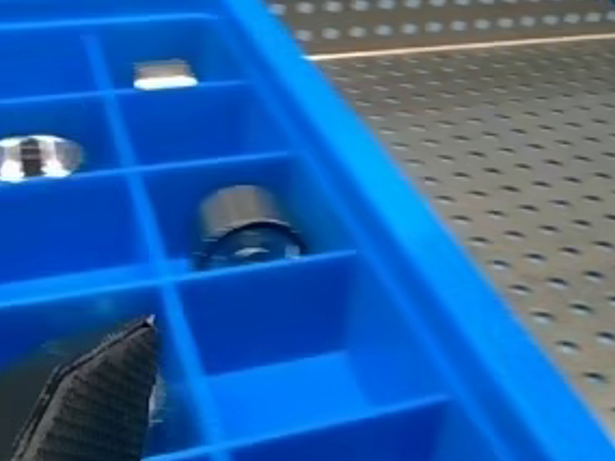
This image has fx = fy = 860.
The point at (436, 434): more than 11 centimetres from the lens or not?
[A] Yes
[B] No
A
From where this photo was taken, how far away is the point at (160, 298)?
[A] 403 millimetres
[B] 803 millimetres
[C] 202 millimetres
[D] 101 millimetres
C
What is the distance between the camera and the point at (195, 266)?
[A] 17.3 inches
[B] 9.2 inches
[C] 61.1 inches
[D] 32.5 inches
B
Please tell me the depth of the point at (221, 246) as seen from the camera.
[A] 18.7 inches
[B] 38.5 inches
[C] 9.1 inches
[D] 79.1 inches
C
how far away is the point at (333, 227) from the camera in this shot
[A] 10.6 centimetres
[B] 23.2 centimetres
B
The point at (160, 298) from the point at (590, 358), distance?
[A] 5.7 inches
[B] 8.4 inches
A
